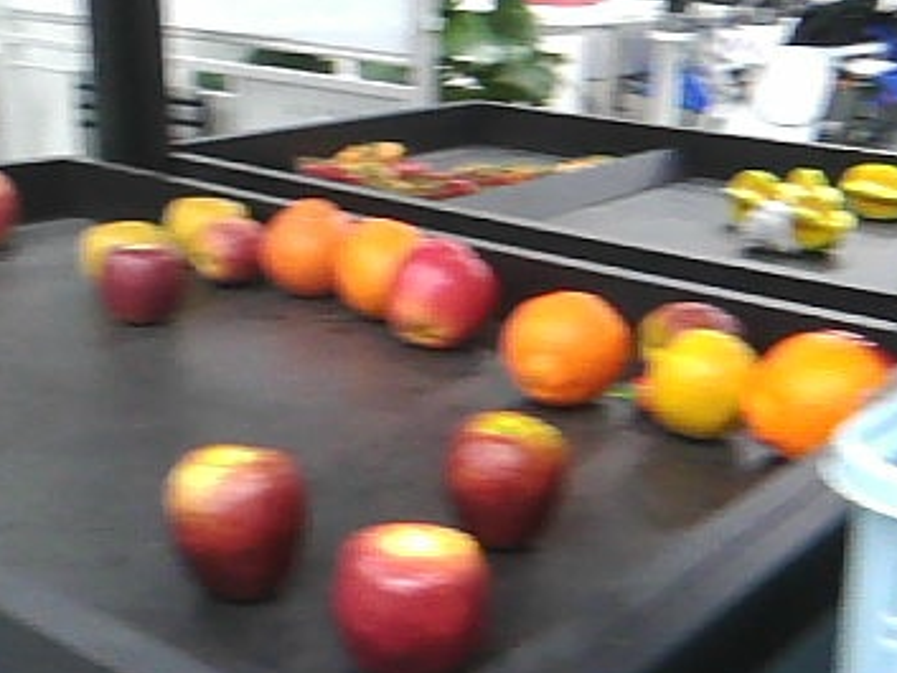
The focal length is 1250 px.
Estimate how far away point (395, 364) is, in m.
1.105
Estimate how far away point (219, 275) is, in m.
1.305
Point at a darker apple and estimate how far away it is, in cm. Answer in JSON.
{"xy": [506, 455], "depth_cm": 73.4}
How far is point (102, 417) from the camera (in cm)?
95.1
